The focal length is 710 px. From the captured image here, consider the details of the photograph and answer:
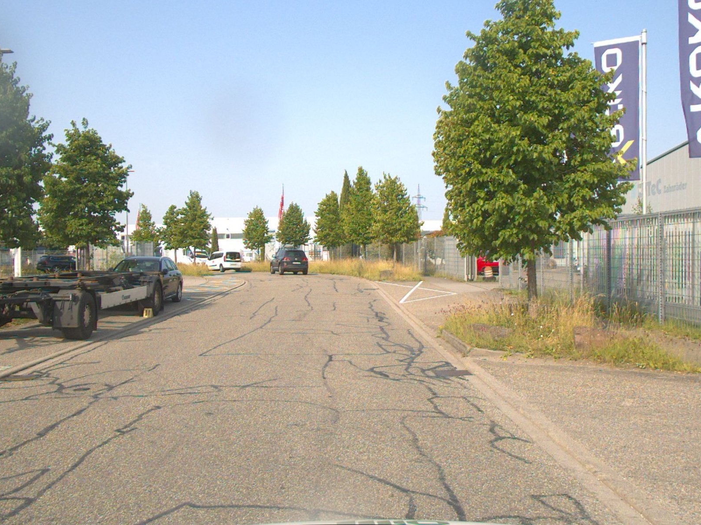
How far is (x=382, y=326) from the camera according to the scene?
15.7 meters

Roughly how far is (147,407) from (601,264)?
1260 centimetres

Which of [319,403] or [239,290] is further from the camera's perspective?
[239,290]

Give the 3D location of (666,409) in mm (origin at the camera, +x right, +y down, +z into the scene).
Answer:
(3036, 1349, 6780)

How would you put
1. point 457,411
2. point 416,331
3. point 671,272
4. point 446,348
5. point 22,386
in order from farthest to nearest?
point 416,331 → point 671,272 → point 446,348 → point 22,386 → point 457,411

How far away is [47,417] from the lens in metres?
7.29

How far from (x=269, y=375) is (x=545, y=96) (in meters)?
6.17

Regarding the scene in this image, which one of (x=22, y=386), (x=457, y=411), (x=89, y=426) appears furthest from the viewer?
(x=22, y=386)

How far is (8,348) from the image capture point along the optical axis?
12.7 metres

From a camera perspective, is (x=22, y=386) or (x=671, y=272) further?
(x=671, y=272)

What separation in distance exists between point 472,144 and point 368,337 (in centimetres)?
422

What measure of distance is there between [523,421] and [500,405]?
71cm

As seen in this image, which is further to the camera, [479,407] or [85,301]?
[85,301]

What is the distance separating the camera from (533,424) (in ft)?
22.1

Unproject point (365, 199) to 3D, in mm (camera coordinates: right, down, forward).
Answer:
(938, -3810, 44873)

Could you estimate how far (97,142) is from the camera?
23.2m

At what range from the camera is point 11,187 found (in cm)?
1677

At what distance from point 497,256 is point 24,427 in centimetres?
739

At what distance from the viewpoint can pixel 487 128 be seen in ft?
35.6

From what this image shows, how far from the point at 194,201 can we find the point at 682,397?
4725 centimetres

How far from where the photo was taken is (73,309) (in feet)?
43.4

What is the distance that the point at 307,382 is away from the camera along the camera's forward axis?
8904 mm

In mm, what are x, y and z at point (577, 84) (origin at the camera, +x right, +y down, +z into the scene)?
(3622, -2712, 11266)
